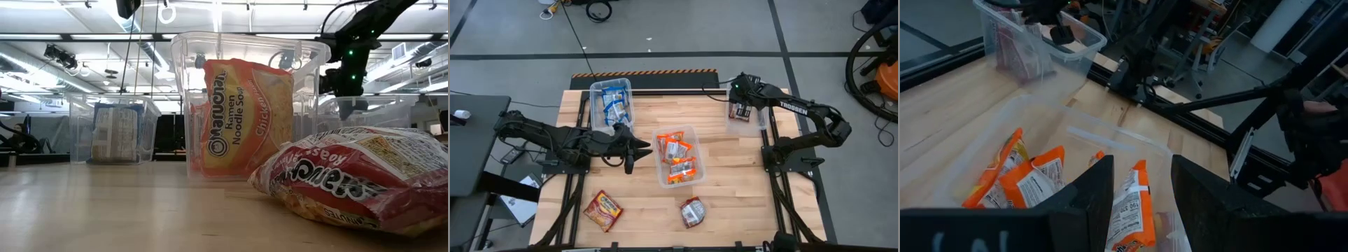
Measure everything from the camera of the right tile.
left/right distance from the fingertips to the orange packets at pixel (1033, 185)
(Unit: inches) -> Left by 4.9 inches
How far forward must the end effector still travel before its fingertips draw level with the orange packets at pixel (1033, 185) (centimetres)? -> About 14.1 centimetres
